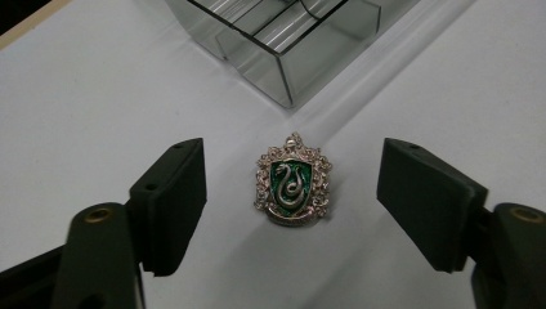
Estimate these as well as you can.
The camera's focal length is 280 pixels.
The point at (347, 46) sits 0.138 m from the camera.
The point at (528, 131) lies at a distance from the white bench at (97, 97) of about 0.250 m.
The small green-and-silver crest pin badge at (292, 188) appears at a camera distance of 0.121 m.
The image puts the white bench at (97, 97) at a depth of 0.199 m.
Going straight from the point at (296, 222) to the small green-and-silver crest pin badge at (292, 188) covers 0.014 m.
